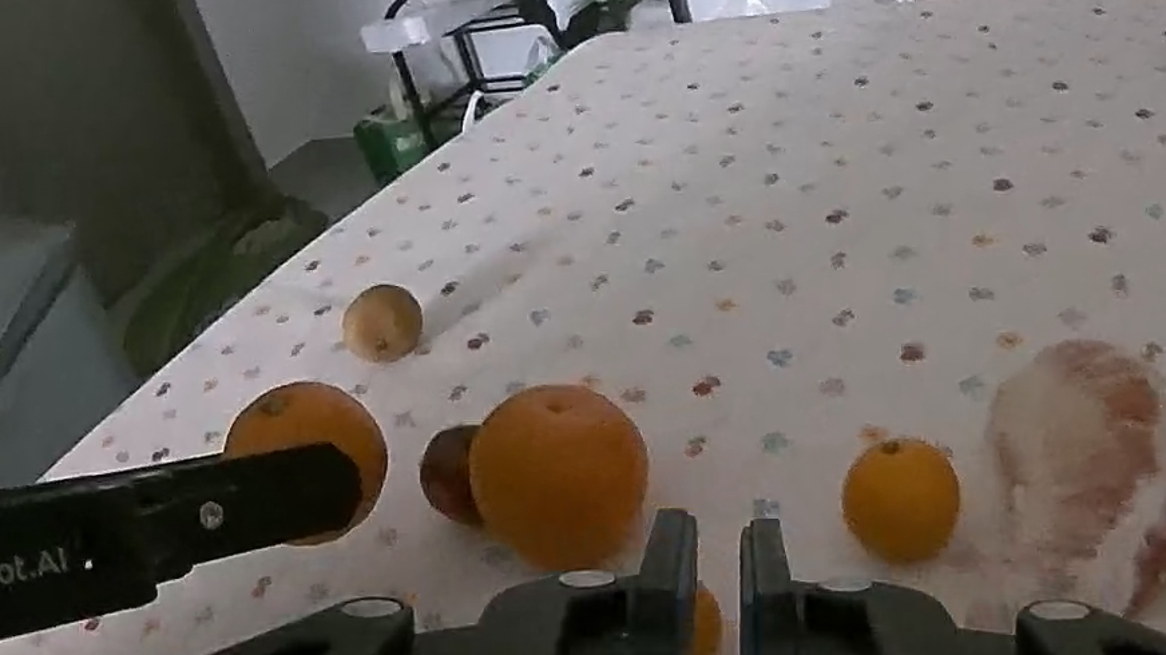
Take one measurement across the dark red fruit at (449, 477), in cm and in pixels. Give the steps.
True span ≈ 2.4 cm
Opposite edges: (448, 428), (451, 520)
Apparent span = √((451 - 448)² + (520 - 428)²) = 92 px
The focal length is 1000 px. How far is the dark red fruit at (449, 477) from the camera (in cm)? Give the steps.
Distance from the camera = focal length × true span / apparent span = 1000 × 2.4 / 92 = 26.1 cm
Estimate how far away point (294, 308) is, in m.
0.381
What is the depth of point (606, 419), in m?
0.224
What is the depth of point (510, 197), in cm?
41.7
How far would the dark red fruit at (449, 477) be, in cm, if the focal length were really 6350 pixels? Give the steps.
Distance from the camera = focal length × true span / apparent span = 6350 × 2.4 / 92 = 165.7 cm
